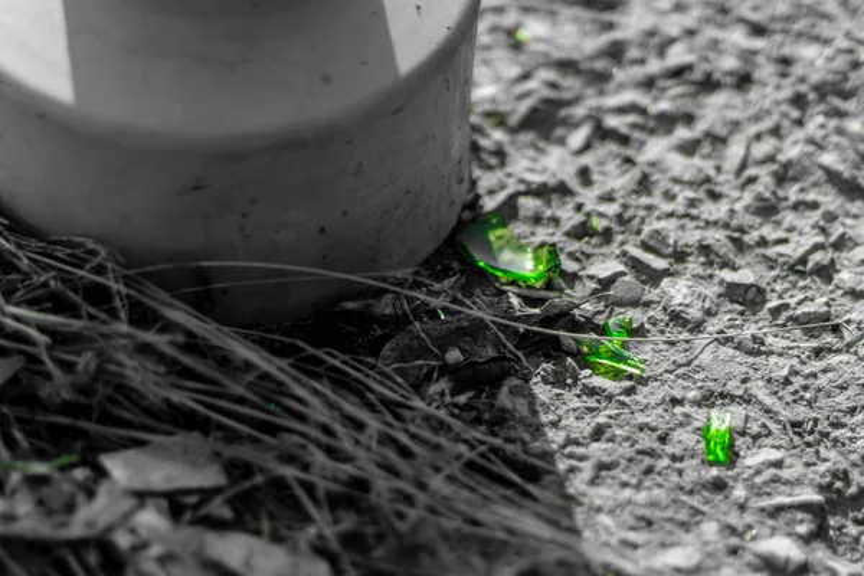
the green glass shard located at (507, 252) compared to the stone fragment located at (678, 560), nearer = the stone fragment
object length the dead leaf located at (442, 339) = 4 cm
the small rock located at (686, 303) width (real) = 2 cm
the green glass shard located at (507, 252) estimated length = 4 cm
Distance (the dead leaf located at (442, 339), the small rock located at (686, 303)) = 9 cm
